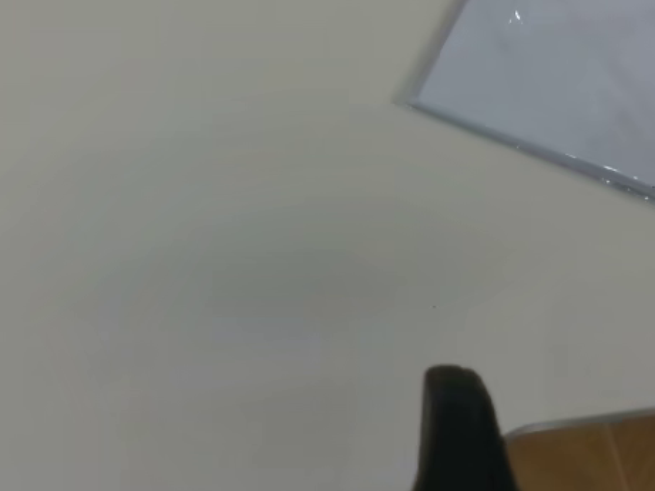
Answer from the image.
Q: Tell me how far into the scene the spot at (331, 217) sits, measured from the camera. (Unit: metres) A rough figure will do.
A: 0.52 meters
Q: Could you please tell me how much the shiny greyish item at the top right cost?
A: I'm sorry, but the photo can't show what it cost.
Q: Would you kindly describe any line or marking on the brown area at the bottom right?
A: A thin, lighter line runs across the brown area.
Q: distance from camera to the brown wooden floor @ (645, 488)? (Unit: metres) A rough figure will do.
A: 1.27 meters
Q: Give the depth of the bag @ (617, 61) relative to the camera. (Unit: metres) A rough figure will do.
A: 0.56 meters
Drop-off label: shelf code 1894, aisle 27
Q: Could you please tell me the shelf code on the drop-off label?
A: Shelf code 1894.
Q: So is the spot at (70, 154) further from the camera than 0.85 meters, would you say? (yes/no)
A: No
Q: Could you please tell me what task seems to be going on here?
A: A gripper seems to be over a pale surface, perhaps about to handle the shiny plastic-like item, though the exact task isn't clear.
